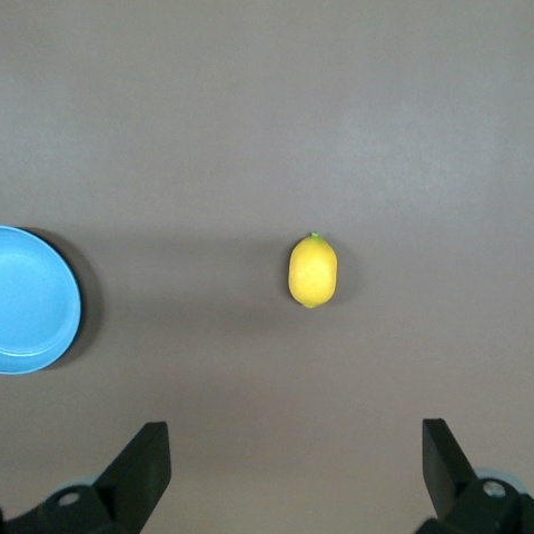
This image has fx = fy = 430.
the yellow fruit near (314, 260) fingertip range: 0.355 metres
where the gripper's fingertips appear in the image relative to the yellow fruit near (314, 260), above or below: below
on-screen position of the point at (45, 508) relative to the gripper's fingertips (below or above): below
